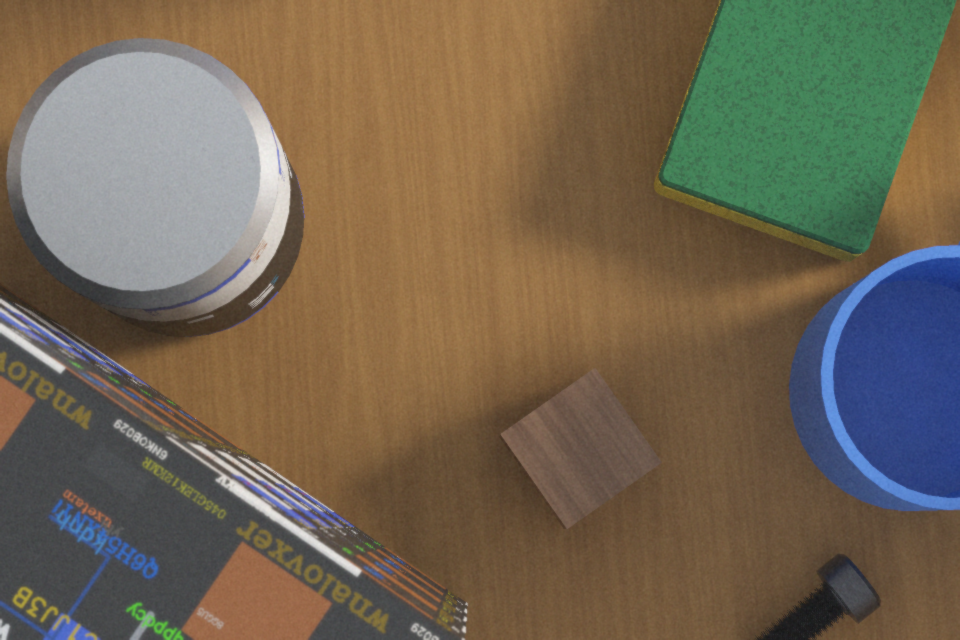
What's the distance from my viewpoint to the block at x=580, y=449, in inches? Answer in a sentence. The depth is 32.8 inches.
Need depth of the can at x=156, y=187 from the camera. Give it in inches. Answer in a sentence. It's roughly 29.4 inches from the lens.
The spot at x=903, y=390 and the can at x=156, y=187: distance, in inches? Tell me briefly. Approximately 9.2 inches.
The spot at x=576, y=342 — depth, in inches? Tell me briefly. About 34.1 inches.
